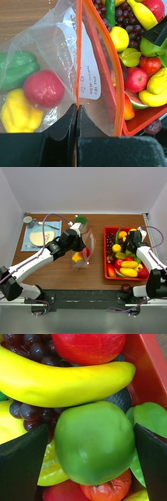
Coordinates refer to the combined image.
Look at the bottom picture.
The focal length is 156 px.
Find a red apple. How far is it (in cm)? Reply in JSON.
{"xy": [86, 334], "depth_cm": 12.7}
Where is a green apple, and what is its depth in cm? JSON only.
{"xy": [94, 441], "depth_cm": 11.5}
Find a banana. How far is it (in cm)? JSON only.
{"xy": [53, 380], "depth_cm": 12.1}
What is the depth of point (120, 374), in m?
0.154
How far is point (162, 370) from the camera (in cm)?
15.1
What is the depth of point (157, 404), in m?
0.172
